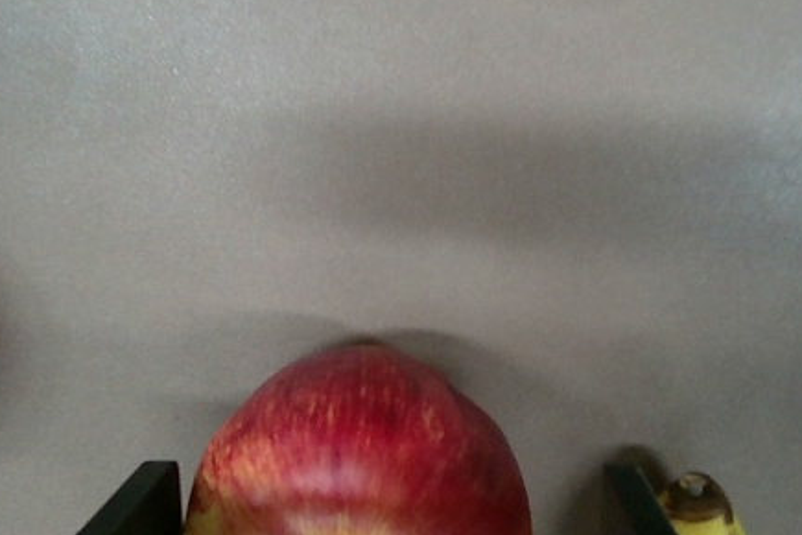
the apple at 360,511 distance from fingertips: 3.5 centimetres
